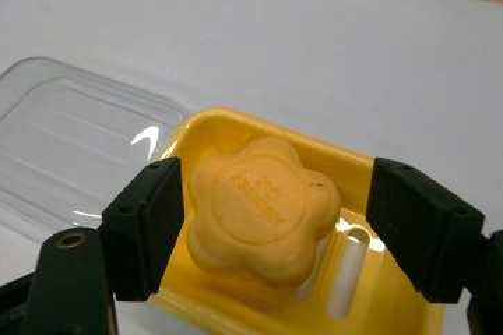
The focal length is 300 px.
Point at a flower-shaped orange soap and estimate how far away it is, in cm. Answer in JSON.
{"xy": [261, 210], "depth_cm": 11.5}
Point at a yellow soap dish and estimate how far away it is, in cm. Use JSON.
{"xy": [234, 129], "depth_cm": 15.3}
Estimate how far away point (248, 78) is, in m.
0.210
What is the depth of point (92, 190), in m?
0.173
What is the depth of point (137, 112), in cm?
19.9
